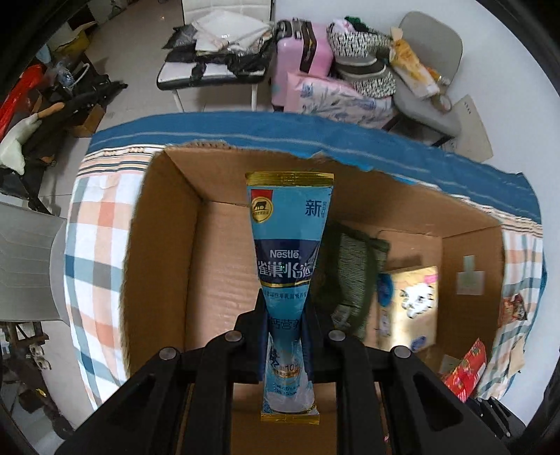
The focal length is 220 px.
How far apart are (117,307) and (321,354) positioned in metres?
0.24

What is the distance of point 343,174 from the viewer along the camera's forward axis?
0.426ft

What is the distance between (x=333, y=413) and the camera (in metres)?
0.20

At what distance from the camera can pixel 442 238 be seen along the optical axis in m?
0.24

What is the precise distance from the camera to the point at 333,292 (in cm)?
18.8

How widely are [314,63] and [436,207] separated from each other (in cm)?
82.9

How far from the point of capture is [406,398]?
40 mm

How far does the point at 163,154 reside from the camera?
0.12 m

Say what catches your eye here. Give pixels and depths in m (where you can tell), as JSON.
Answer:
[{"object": "red packet", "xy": [465, 371]}, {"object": "pink suitcase", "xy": [297, 52]}, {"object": "white dog", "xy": [416, 301], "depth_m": 0.178}, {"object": "blue Nestle pouch", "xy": [288, 241], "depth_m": 0.084}, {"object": "open cardboard box", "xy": [224, 280], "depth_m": 0.208}]

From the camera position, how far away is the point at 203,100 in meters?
0.98

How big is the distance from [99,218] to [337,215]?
0.28 m

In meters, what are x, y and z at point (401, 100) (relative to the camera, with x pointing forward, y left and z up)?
(0.657, -0.500, 0.575)

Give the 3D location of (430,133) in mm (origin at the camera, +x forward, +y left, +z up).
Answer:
(826, -776, 546)

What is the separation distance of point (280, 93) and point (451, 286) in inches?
36.45

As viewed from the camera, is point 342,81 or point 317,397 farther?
point 342,81

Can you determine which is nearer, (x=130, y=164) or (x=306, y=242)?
(x=306, y=242)

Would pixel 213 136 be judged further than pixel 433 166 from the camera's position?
No

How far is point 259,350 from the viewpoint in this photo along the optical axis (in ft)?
0.23
